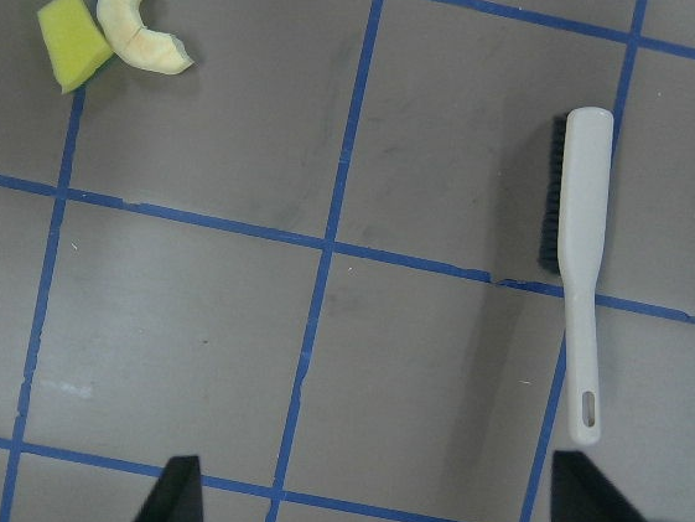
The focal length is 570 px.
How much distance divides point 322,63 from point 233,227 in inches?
6.63

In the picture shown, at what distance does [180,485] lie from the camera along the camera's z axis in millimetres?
127

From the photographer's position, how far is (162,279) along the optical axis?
0.520 meters

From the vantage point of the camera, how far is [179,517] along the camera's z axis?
0.123 m

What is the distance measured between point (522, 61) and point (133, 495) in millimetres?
538

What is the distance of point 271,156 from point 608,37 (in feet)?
1.071

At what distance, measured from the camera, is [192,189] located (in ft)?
1.693

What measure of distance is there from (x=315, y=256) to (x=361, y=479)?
8.48 inches

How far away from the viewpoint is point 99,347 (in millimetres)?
522

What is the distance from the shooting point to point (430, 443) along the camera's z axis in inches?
21.44

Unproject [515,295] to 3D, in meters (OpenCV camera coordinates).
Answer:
(0.157, 0.032, 0.539)

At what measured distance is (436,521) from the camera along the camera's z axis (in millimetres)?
551

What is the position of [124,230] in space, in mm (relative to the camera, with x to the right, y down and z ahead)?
(-202, -28, 515)

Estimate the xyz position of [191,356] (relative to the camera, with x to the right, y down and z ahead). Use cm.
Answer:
(-14.4, 8.8, 52.7)

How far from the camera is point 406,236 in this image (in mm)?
529

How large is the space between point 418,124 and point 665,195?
0.241 metres

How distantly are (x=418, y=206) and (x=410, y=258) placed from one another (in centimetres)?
4.8

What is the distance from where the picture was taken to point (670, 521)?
56.2 centimetres
